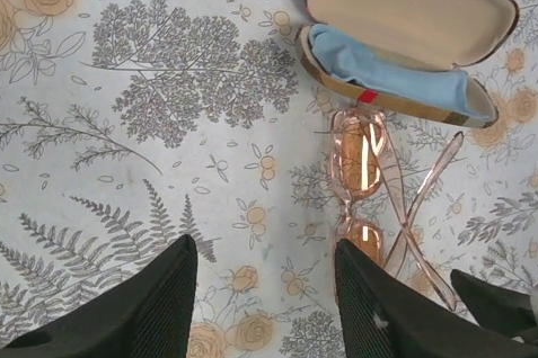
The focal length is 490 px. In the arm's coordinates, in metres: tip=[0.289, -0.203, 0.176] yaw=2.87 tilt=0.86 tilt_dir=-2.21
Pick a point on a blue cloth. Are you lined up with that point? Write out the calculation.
Blue cloth: pixel (346, 57)
Where the gripper would land if lowered straight down: (166, 192)
Error right in the image ≈ 0.111 m
Error up in the image ≈ 0.086 m
Image right, in the arm's axes = (cos(yaw), sin(yaw)) = (cos(2.87), sin(2.87)) = (-0.963, 0.268)
Image up, in the arm's axes = (-sin(yaw), cos(yaw)) = (-0.268, -0.963)
Move = error right × image right + error up × image up = 0.111 × (-0.963, 0.268) + 0.086 × (-0.268, -0.963) = (-0.130, -0.053) m
Goal = tip + move = (0.289, -0.203) + (-0.130, -0.053) = (0.159, -0.256) m
Distance to move = √((-0.130)² + (-0.053)²) = 0.140 m
Lined up (within 0.02 m)? 0.140 ≥ 0.02, so no
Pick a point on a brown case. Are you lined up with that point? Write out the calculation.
Brown case: pixel (420, 10)
Where the gripper would land if lowered straight down: (166, 192)
Error right in the image ≈ 0.176 m
Error up in the image ≈ 0.126 m
Image right, in the arm's axes = (cos(yaw), sin(yaw)) = (cos(2.87), sin(2.87)) = (-0.963, 0.268)
Image up, in the arm's axes = (-sin(yaw), cos(yaw)) = (-0.268, -0.963)
Move = error right × image right + error up × image up = 0.176 × (-0.963, 0.268) + 0.126 × (-0.268, -0.963) = (-0.203, -0.074) m
Goal = tip + move = (0.289, -0.203) + (-0.203, -0.074) = (0.086, -0.277) m
Distance to move = √((-0.203)² + (-0.074)²) = 0.216 m
Lined up (within 0.02 m)? 0.216 ≥ 0.02, so no
